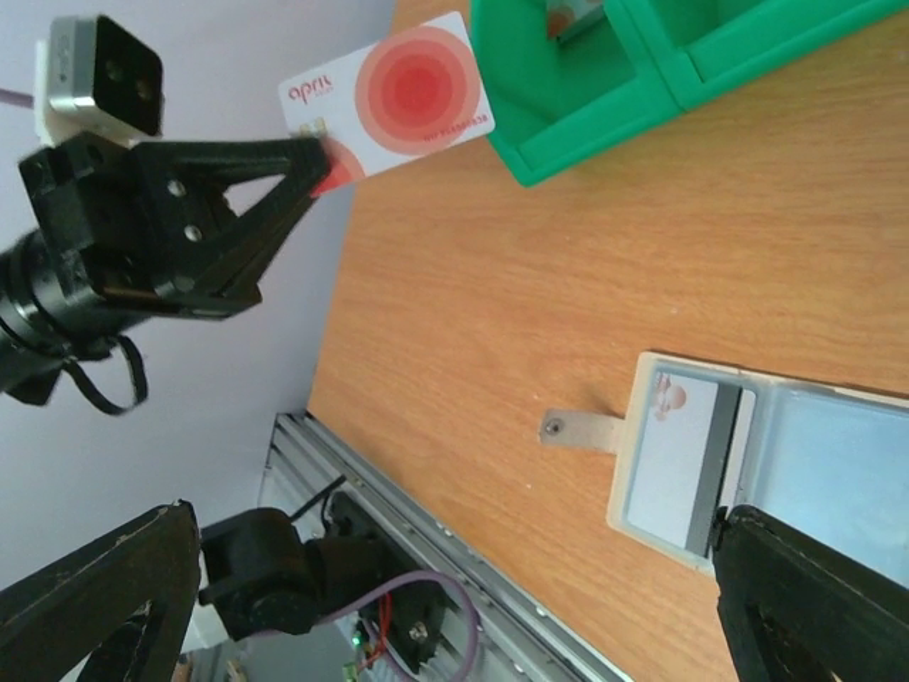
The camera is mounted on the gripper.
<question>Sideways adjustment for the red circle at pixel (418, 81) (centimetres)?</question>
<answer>1.6 to the left</answer>
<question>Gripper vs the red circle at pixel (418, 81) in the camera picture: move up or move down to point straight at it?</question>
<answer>up</answer>
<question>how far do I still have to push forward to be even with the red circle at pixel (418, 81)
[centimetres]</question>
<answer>18.5</answer>
